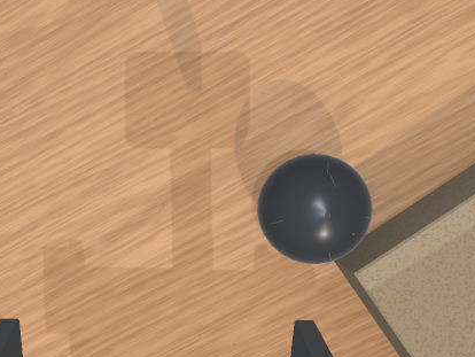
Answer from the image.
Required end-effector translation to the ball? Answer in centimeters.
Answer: right 5.1cm / up 2.0cm / forward 4.5cm
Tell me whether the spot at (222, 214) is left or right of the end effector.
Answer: right
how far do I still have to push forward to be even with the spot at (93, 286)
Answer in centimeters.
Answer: approx. 7.9cm
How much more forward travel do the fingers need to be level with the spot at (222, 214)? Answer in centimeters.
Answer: approx. 8.3cm
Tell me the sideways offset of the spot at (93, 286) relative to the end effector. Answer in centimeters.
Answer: left 2.7cm
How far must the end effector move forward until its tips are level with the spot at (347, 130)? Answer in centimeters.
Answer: approx. 8.8cm
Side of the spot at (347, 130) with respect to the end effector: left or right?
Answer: right
